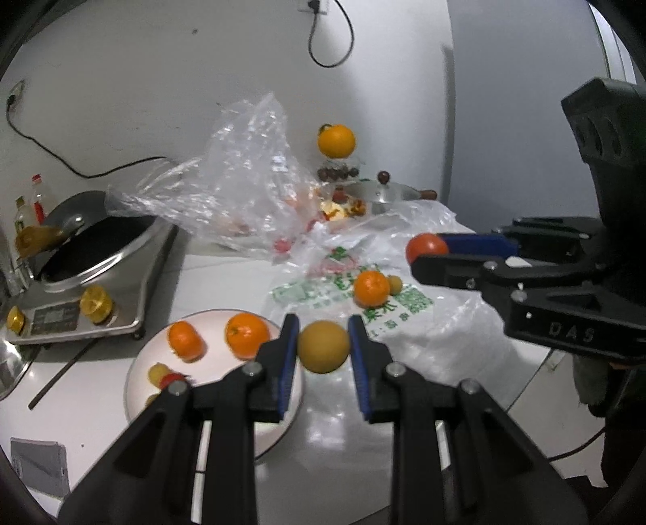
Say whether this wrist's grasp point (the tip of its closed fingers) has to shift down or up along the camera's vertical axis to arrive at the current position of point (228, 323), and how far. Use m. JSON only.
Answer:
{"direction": "down", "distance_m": 0.024}

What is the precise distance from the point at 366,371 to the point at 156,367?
21.5cm

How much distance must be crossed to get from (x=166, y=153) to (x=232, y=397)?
65.7 cm

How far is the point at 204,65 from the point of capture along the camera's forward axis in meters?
0.43

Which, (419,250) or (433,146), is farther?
(433,146)

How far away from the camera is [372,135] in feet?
2.33

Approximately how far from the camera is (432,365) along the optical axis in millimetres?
216

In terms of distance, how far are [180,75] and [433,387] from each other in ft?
2.40

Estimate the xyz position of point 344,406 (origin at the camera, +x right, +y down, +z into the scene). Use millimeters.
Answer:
(21, 125, 187)

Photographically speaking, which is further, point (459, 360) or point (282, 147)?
point (282, 147)

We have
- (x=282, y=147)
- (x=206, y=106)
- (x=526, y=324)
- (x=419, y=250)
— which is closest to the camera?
(x=526, y=324)

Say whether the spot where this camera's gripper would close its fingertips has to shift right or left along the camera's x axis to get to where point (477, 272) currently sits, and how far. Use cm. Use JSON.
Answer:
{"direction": "right", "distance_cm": 7.6}

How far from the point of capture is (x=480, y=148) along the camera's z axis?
52.9 centimetres

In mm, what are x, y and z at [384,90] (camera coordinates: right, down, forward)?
(210, -556, 647)

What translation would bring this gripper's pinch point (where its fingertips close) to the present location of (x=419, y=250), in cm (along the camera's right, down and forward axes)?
(5.8, -4.1, 0.7)

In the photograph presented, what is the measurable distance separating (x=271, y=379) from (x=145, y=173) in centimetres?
50.5

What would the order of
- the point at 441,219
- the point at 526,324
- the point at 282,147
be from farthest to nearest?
the point at 282,147
the point at 441,219
the point at 526,324

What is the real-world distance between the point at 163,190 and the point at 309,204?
287mm

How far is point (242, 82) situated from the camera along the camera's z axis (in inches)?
19.48

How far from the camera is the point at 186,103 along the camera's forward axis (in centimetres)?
46.3

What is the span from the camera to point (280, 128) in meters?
0.38

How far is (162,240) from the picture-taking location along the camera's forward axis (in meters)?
0.31

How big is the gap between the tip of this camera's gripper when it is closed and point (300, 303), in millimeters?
166

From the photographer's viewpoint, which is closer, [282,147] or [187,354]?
[187,354]

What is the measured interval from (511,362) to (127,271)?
1.532 feet

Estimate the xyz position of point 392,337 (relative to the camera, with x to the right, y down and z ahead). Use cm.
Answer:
(7.9, 8.3, 25.6)

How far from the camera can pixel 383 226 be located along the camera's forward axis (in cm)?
34.9
